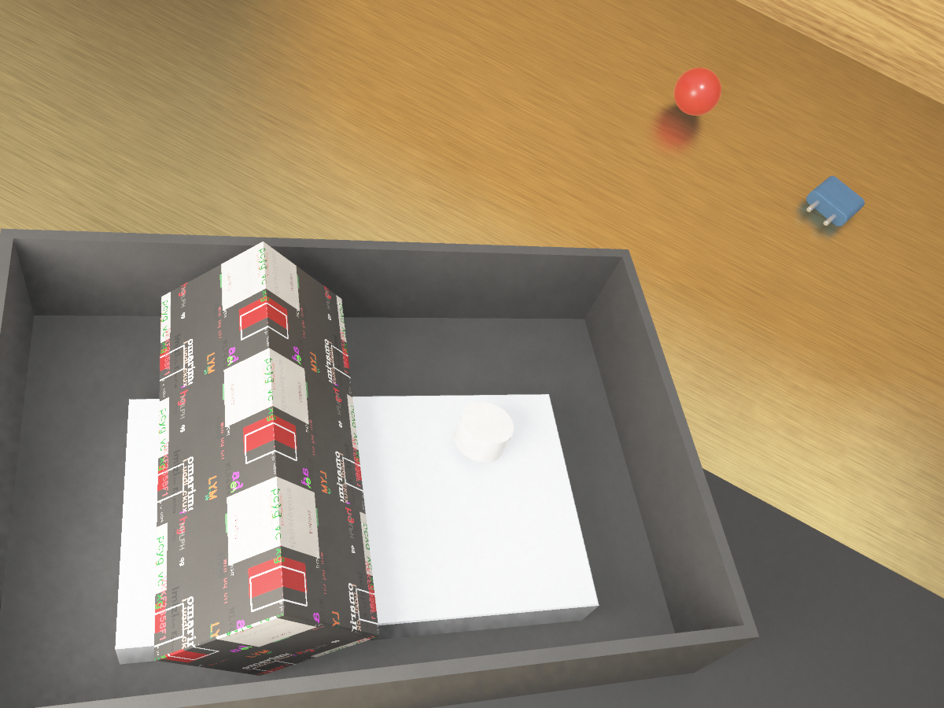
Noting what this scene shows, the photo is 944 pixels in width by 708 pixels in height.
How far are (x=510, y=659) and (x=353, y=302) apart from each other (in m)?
0.259

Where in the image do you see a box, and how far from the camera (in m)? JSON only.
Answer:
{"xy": [258, 473], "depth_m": 0.406}

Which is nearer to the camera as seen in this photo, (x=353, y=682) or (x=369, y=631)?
(x=353, y=682)

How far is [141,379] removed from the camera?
1.716 ft

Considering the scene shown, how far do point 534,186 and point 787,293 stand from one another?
0.227 meters

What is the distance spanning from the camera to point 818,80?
90.7cm

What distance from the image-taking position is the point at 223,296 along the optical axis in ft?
1.545

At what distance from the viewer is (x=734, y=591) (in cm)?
46.3

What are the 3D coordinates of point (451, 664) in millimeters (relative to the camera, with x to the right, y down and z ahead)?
(-10, 145, 404)

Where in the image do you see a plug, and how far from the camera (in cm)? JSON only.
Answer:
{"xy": [835, 201], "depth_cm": 77.5}

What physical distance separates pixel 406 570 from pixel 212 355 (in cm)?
15.4

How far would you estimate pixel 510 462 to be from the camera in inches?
20.53

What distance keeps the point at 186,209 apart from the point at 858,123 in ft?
2.184

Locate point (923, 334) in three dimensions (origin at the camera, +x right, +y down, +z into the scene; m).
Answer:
(0.379, -0.016, 0.729)

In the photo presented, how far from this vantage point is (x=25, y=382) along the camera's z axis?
502mm

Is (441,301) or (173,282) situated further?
(441,301)

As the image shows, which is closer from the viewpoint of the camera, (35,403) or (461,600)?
(461,600)

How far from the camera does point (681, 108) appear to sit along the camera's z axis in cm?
80.3

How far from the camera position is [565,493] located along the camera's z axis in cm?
51.9
